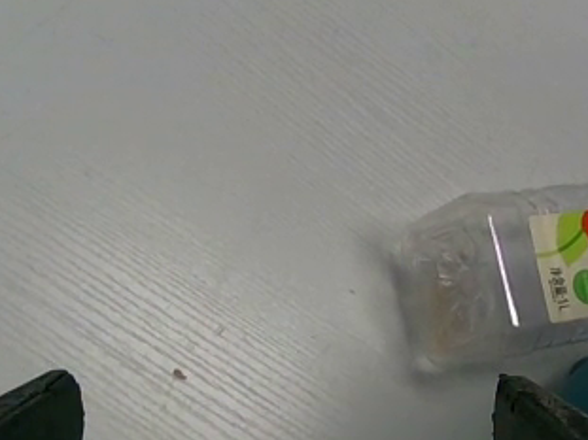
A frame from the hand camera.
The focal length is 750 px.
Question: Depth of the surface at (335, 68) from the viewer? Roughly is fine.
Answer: about 423mm

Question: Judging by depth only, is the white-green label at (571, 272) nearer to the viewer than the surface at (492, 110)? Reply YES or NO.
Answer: YES

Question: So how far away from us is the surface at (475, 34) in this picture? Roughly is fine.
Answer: about 465mm

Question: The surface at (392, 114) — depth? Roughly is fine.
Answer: about 428mm

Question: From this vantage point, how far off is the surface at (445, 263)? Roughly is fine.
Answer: about 370mm

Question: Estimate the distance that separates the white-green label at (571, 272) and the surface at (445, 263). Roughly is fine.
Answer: about 61mm

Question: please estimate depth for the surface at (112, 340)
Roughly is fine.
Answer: about 340mm

